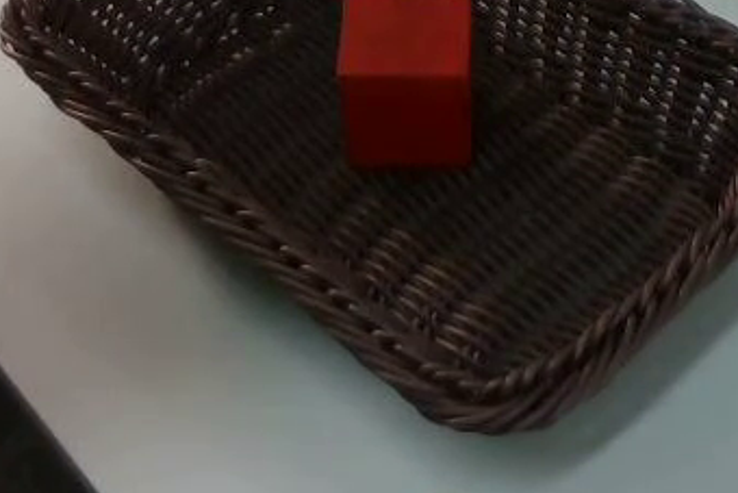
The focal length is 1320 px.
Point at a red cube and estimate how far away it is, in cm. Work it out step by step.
Pixel: (406, 40)
Opposite edges: (339, 78), (469, 78)
Apparent size = 469 - 339 = 130 px
Physical size ~ 4.7 cm
Depth = focal length * physical size / apparent size = 1320 * 4.7 / 130 = 47.7 cm
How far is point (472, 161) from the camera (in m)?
0.52
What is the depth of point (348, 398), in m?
0.46
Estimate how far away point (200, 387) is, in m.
0.46
